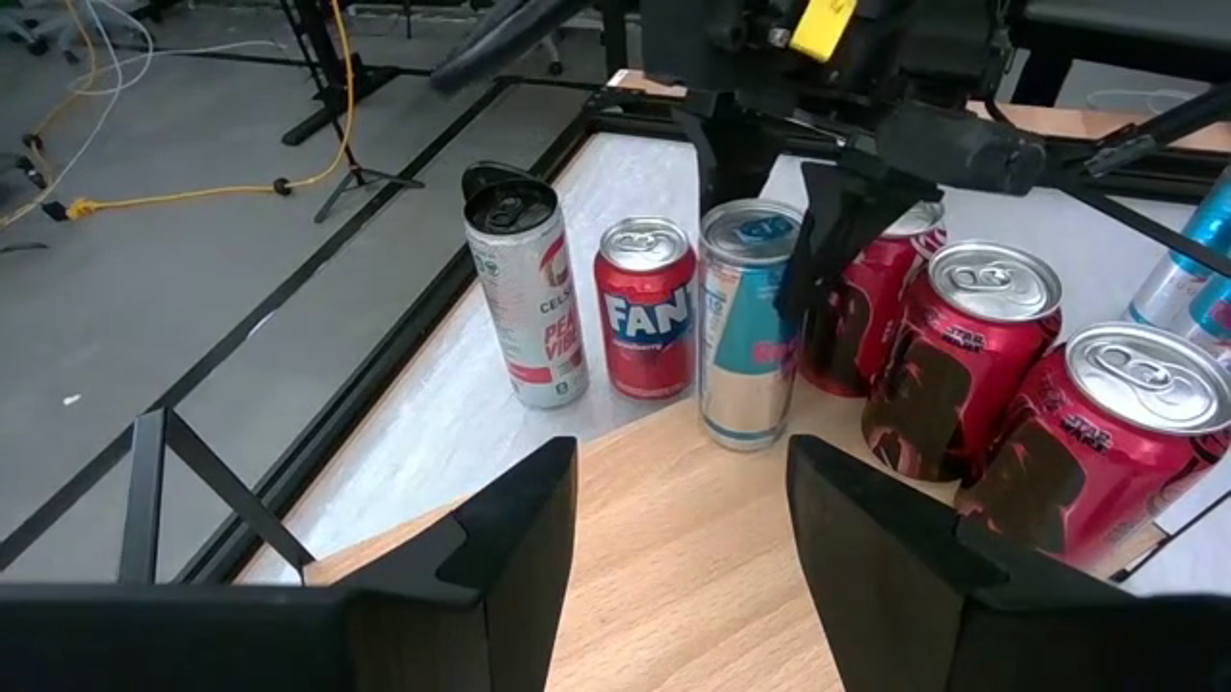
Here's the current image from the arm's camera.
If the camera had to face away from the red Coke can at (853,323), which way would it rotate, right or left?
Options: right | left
left
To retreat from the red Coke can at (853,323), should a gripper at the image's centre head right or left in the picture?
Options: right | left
left
